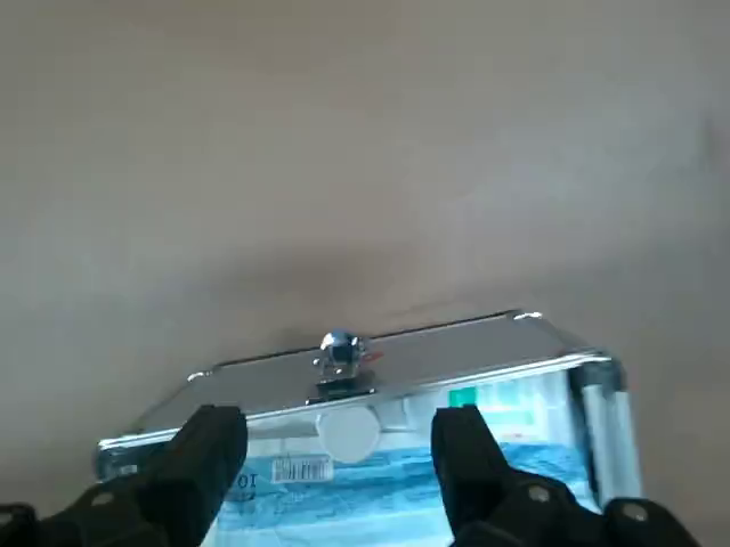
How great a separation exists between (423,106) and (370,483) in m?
0.24

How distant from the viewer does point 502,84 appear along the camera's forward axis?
0.30 metres

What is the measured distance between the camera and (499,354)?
8.65 inches

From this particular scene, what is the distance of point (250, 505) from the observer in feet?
0.76

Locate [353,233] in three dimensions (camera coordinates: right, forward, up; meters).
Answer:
(-0.011, 0.311, 0.032)

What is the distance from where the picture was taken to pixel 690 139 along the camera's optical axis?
292mm

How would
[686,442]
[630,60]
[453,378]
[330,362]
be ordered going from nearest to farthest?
[453,378]
[330,362]
[630,60]
[686,442]

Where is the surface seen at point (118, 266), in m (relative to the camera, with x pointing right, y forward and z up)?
(-0.185, 0.324, 0.009)

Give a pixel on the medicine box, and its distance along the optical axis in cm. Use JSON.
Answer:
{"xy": [525, 410], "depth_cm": 20.9}

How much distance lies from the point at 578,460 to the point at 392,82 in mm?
254

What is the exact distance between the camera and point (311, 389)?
0.23 m

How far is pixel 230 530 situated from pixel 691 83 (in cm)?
39.0

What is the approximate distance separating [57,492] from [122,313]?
156 millimetres

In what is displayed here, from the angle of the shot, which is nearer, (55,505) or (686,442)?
(686,442)

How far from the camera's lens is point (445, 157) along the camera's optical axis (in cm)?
30.2

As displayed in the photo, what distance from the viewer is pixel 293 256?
0.32 m

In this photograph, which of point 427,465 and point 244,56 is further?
point 244,56

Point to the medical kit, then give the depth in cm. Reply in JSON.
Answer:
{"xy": [434, 354], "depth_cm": 24.6}

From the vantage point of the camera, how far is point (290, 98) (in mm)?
304
